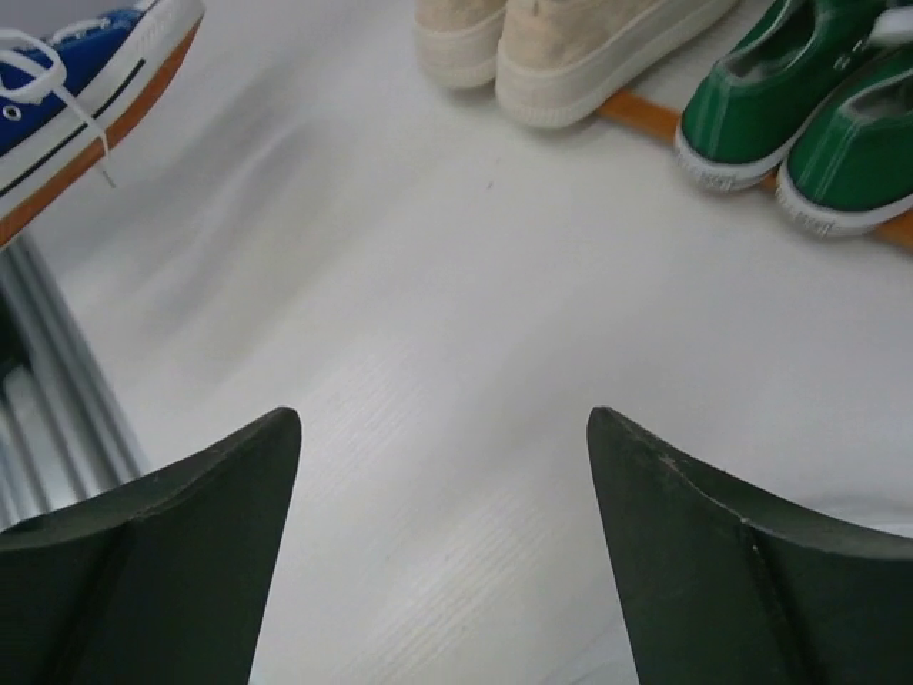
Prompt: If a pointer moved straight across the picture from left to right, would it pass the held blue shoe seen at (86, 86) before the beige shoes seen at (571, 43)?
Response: yes

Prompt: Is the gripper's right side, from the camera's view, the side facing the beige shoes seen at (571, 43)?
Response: yes

